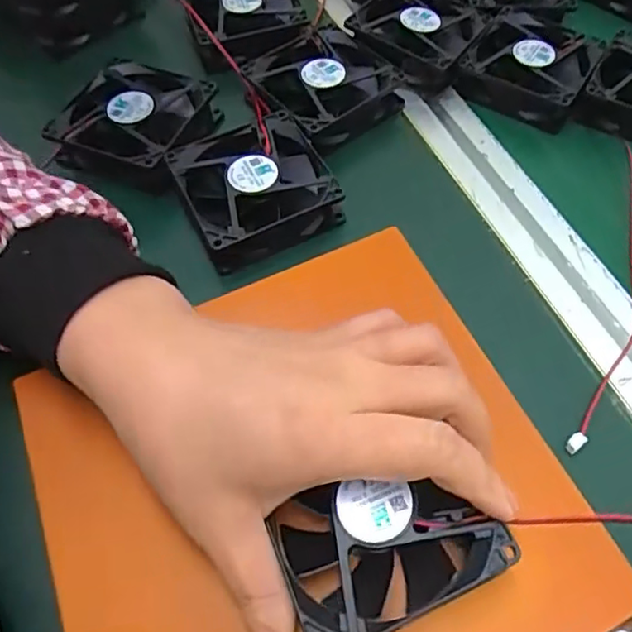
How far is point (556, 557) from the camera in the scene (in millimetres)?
243

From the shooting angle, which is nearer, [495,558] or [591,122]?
[495,558]

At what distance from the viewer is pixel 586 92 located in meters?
0.370

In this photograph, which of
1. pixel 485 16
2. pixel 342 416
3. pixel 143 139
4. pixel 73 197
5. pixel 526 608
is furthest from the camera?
pixel 485 16

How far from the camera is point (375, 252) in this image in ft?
1.054

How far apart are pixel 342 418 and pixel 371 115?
24.1cm

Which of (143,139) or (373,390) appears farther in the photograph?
(143,139)

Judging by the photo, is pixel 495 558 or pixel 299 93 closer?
pixel 495 558

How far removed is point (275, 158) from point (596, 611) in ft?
0.877

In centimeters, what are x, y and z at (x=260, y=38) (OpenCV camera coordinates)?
(-3.8, -19.2, 40.9)

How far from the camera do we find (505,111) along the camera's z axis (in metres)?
0.394

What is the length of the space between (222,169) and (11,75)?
26.2cm

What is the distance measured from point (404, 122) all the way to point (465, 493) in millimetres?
264

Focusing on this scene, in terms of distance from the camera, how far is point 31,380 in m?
0.288

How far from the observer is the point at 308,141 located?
36.2 cm

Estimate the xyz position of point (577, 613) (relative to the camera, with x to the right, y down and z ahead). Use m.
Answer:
(0.099, 0.112, 0.236)

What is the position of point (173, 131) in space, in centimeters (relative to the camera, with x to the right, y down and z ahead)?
(-8.6, -11.1, 36.5)

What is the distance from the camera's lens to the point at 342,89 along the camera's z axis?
384 millimetres

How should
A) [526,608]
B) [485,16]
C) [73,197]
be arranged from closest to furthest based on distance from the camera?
[526,608], [73,197], [485,16]

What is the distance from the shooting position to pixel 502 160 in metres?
0.372

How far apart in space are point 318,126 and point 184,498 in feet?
0.768

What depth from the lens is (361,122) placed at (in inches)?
15.13

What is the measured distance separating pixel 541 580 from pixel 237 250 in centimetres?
20.9
